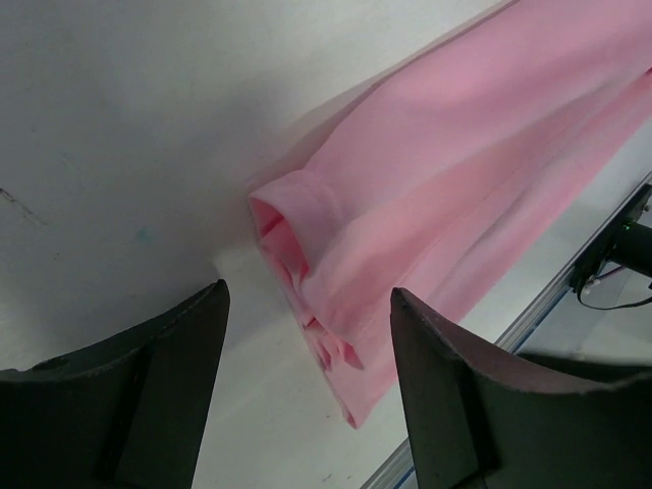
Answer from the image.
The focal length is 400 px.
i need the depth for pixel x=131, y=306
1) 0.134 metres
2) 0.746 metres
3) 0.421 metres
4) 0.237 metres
1)
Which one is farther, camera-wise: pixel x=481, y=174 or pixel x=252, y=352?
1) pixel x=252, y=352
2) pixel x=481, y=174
2)
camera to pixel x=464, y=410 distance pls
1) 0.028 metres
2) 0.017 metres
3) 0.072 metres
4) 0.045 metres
3)
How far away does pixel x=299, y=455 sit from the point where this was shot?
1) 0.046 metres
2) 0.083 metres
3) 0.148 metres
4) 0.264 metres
4)
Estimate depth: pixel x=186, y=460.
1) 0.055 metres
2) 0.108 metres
2)
